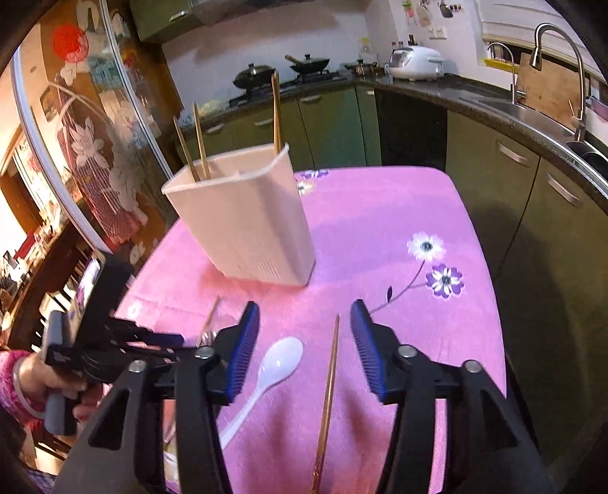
Q1. From the camera, how far is the utensil holder near [243, 224], in cm? Roughly is fine. Tell me briefly.
A1. Estimated at 22 cm.

Q2. Quick check: how far is the utensil holder near [243, 224] from the spot at [250, 86], in cm? Roughly is fine. Tell me briefly.
A2. About 159 cm, straight-line.

Q3. camera distance: the spot at [250, 86] less than the spot at [412, 239]? Return a boolean.
A3. false

Q4. Please verify whether the lens is less than 40 cm from the spot at [461, 103]. Return a boolean.
A4. false

Q5. Any idea how far the spot at [461, 103] is from the spot at [458, 355], in cm? Roughly is fine. Tell me briefly.
A5. The distance is about 75 cm.

Q6. what's the gap in depth from the spot at [458, 355] to the spot at [108, 207]
(in cm) Roughly is fine. Tell me briefly.
A6. The spot at [108, 207] sits 64 cm further back.

Q7. Distance of the spot at [284, 434] relative to the spot at [108, 207], in cm? Roughly is fine. Tell me briefly.
A7. Looks like 118 cm.

